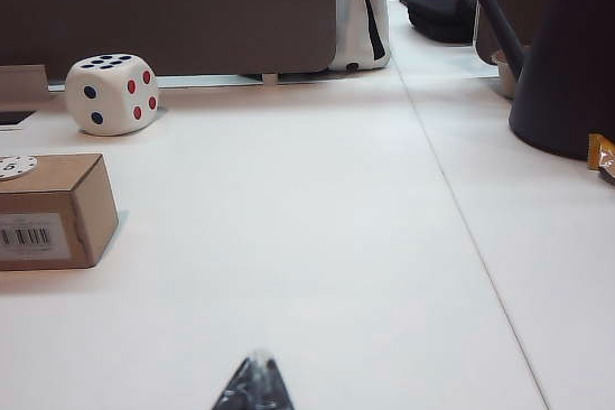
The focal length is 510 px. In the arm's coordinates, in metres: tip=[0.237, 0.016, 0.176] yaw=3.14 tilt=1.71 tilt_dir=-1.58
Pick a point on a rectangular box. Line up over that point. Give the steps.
Rectangular box: pixel (49, 219)
Spot straight below the gripper: below the picture
Offset right in the picture ≈ -0.186 m
Offset up in the picture ≈ 0.248 m
Picture right, in the arm's axes = (cos(yaw), sin(yaw)) = (cos(3.14), sin(3.14)) = (-1.000, 0.002)
Picture up, in the arm's axes = (-sin(yaw), cos(yaw)) = (-0.002, -1.000)
Move = offset right × picture right + offset up × picture up = -0.186 × (-1.000, 0.002) + 0.248 × (-0.002, -1.000) = (0.186, -0.248) m
Target = tip + move = (0.237, 0.016) + (0.186, -0.248) = (0.423, -0.232) m
Distance to move = √(0.186² + (-0.248)²) = 0.310 m
Lined up already (within 0.02 m)? 0.310 ≥ 0.02, so no
